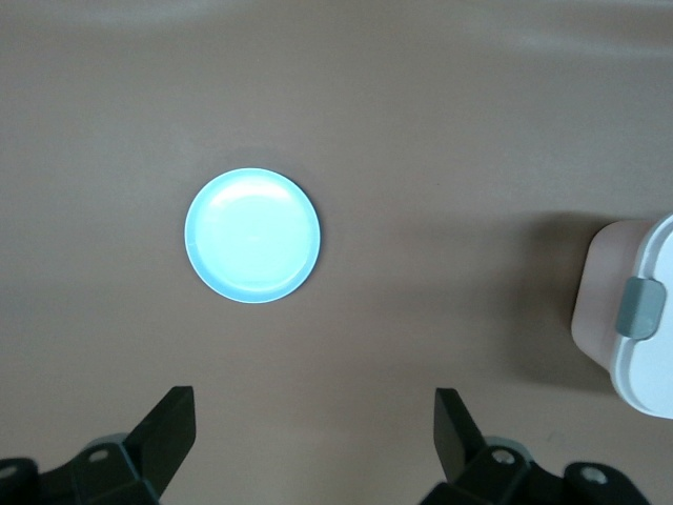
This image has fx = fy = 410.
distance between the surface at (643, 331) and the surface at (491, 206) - 0.23 m.
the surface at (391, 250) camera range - 0.58 m.
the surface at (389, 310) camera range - 0.59 m.
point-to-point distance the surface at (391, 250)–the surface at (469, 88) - 0.24 m.
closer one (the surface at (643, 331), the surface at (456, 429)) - The surface at (456, 429).
